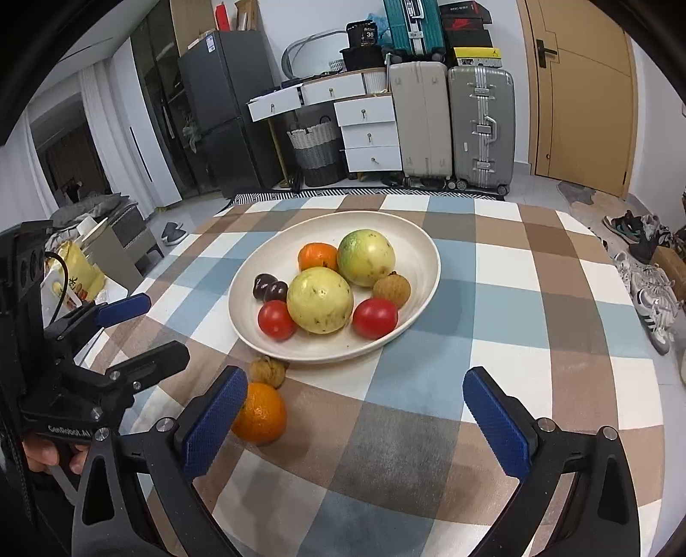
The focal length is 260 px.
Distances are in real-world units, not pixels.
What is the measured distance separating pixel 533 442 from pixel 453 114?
1796 mm

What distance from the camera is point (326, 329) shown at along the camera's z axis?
0.208 m

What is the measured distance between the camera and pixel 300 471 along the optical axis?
149mm

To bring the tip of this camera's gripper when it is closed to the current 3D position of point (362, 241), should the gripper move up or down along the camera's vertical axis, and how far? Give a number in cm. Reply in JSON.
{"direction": "up", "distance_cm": 8.7}

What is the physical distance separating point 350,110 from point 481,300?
1750mm

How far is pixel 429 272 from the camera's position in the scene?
241mm

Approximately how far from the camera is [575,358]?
162mm

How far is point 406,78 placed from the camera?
1.169 m

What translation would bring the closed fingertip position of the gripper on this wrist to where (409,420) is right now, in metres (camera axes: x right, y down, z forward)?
(0.036, 0.049, 0.037)

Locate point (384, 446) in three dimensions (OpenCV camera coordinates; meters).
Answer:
(0.019, 0.100, 0.156)

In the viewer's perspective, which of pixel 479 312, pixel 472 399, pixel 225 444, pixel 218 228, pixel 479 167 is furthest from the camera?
pixel 479 167

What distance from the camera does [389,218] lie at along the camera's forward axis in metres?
0.305

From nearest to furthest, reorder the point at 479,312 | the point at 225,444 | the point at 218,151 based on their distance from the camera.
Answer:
the point at 225,444, the point at 479,312, the point at 218,151

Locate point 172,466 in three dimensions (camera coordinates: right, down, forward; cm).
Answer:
(-4.8, 4.4, 4.5)

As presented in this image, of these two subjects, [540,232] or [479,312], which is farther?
[540,232]

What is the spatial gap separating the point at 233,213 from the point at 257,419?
19.12 inches

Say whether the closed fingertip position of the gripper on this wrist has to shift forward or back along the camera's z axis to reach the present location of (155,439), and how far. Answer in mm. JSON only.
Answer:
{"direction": "back", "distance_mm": 76}

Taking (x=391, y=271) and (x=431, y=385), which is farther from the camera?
(x=391, y=271)

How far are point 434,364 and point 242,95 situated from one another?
2.566 metres

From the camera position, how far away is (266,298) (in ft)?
0.842

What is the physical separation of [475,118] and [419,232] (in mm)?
1585

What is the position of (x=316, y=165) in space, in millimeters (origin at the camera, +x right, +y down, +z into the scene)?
(-310, -1035, 1877)

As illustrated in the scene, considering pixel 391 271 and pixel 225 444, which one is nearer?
pixel 225 444

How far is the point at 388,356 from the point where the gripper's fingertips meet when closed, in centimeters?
8.2

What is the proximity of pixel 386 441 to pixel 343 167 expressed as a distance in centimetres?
215.6

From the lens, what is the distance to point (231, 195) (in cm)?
241.3

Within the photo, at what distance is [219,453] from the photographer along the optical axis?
0.534 ft
